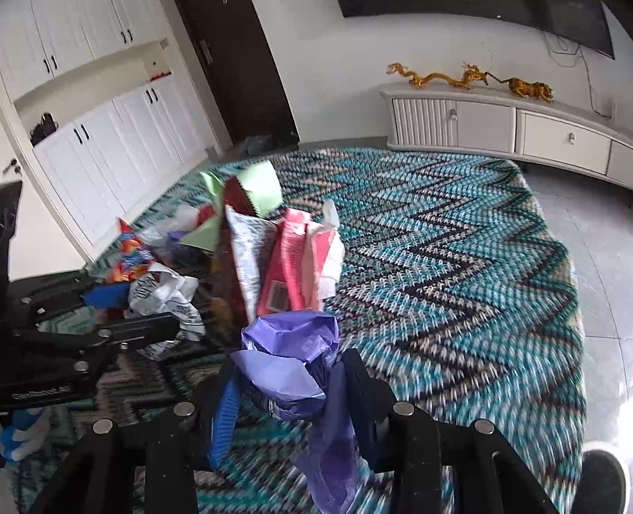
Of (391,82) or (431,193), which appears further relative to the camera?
(391,82)

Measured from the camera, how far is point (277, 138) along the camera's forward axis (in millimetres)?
1999

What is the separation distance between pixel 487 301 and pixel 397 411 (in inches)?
4.66

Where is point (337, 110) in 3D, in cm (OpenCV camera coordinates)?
(13.4, -85.6, 147.5)

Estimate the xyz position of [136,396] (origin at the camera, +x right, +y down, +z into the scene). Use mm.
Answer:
(-131, 100, 155)

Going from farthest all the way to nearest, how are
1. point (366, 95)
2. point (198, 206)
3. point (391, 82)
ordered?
point (366, 95), point (391, 82), point (198, 206)

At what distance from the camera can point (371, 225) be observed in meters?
0.240

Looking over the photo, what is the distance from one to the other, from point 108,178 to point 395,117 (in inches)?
71.95

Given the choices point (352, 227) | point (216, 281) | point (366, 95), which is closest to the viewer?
point (216, 281)

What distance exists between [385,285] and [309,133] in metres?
1.671

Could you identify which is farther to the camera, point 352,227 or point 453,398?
point 352,227

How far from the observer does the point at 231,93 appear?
213.2 cm

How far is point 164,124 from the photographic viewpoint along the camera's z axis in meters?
1.887

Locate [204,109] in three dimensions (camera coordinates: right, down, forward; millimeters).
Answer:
(-960, -1355, 2127)

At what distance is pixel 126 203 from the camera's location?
1.683 m

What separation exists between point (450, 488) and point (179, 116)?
8.741 ft

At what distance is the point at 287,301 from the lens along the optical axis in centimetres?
16.1

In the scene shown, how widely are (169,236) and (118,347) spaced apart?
0.471ft

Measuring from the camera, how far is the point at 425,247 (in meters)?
0.205

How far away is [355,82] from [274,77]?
0.948m

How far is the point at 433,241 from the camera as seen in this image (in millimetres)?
207

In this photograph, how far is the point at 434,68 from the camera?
1.092 m
